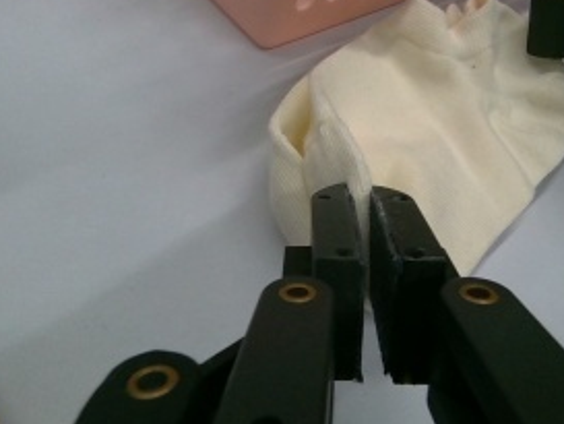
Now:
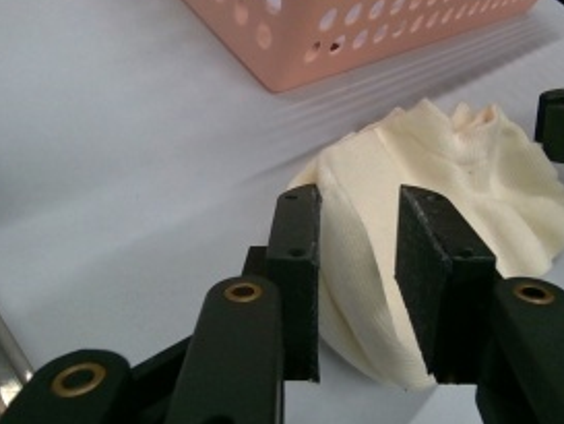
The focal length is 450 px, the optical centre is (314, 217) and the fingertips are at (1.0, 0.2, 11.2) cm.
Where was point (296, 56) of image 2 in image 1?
[287, 4]
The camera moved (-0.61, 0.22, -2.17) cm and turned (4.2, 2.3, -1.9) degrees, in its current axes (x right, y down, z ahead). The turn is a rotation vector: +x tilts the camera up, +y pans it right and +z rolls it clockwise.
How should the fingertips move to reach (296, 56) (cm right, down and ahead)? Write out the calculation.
Same point in image 1: (287, 4)
Lens distortion: small
Without the rotation = (287, 4) rotated by (-4.2, -2.3, 1.9) degrees = (276, 42)
Disparity in x = 276 − 296 = -20 px
Pixels from centre = 276 − 314 = -38 px
Depth = (focal length × move right − pixels from centre × move ahead) / disparity = (450 × (-0.61) − (-38) × (-2.17)) / (-20) = (-274.5 − 82.46) / (-20) = -356.96 / (-20) = 17.8 cm
Right of the camera = (x − centre x) × depth / focal length = (296 − 314) × 17.8 / 450 = -0.7 cm
Down from the camera = (y − centre y) × depth / focal length = (56 − 217) × 17.8 / 450 = -6.4 cm
Offset = (right, down, depth) − fingertips = (-0.7, -6.4, 17.8) − (1.0, 0.2, 11.2) = (-1.7, -6.6, 6.6) cm
If I closed now, would that point be between the fingertips? no
